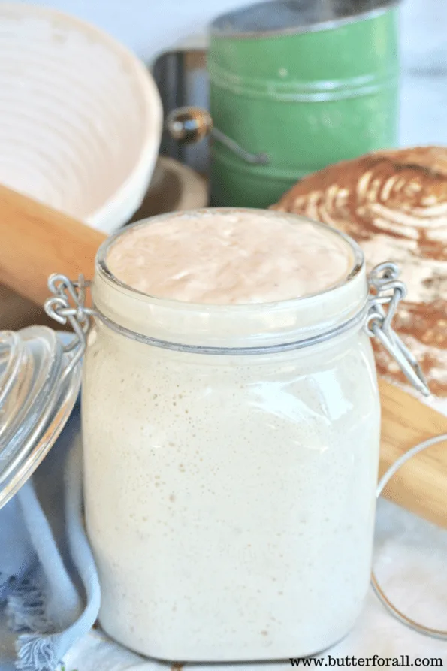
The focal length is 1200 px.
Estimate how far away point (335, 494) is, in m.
0.442
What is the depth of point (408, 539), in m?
0.540
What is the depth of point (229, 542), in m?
0.440
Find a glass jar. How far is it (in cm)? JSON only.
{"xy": [231, 466], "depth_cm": 42.4}
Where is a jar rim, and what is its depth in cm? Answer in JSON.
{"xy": [226, 306], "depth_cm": 40.3}
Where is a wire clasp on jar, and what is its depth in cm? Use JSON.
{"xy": [385, 318], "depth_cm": 45.2}
